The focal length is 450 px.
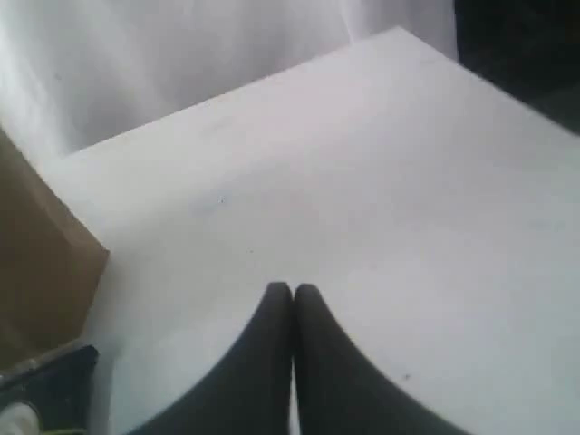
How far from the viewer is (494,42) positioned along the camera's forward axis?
6.132 feet

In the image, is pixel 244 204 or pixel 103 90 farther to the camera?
pixel 103 90

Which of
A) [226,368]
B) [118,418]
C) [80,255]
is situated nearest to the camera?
[226,368]

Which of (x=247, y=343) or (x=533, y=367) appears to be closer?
(x=247, y=343)

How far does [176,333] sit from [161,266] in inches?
3.53

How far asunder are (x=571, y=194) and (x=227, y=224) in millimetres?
284

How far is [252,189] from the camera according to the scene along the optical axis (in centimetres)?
46.6

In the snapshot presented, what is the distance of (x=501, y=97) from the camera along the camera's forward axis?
1.400 feet

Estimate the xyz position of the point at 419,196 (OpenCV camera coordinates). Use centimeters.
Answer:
(10.5, -0.1, 36.1)

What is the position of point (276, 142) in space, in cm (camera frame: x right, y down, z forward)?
(-1.4, -6.5, 52.5)

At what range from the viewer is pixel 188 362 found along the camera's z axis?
323 mm

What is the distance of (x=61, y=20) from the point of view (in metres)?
0.685

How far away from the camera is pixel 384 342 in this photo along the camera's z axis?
274mm

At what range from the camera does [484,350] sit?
24.8 cm

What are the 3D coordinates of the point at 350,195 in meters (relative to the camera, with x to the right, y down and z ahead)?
(0.055, -0.002, 0.396)

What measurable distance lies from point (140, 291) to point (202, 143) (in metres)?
0.252

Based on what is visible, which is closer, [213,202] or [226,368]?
[226,368]

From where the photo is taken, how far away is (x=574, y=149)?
1.109ft

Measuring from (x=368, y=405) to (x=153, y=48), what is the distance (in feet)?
2.443

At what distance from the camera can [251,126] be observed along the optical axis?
0.585 metres

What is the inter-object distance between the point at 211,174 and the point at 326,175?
15.6 cm

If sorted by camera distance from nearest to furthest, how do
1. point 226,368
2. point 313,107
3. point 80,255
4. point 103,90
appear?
point 226,368
point 80,255
point 313,107
point 103,90
